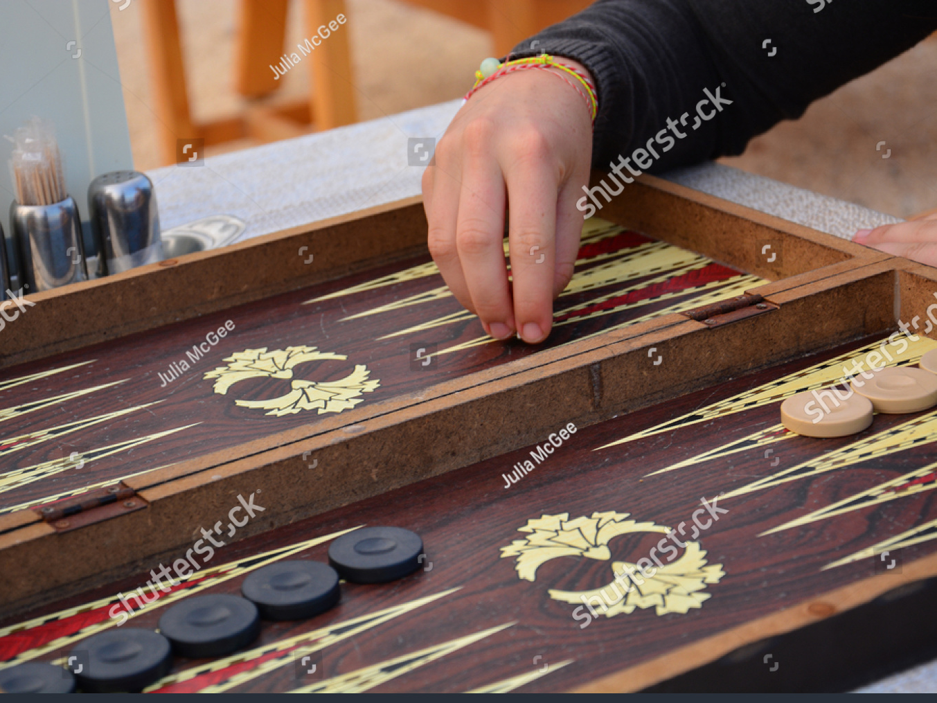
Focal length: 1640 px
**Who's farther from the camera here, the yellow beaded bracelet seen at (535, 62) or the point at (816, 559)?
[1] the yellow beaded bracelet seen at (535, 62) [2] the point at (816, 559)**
[1] the yellow beaded bracelet seen at (535, 62)

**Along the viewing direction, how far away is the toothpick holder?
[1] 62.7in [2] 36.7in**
[2] 36.7in

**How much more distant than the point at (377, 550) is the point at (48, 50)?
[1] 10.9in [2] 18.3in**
[1] 10.9in

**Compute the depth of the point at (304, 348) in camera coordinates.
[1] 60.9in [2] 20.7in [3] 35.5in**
[3] 35.5in

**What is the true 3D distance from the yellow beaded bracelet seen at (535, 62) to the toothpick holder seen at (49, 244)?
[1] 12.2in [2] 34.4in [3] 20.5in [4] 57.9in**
[1] 12.2in

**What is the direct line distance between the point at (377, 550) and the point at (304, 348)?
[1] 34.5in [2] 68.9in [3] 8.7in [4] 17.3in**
[3] 8.7in

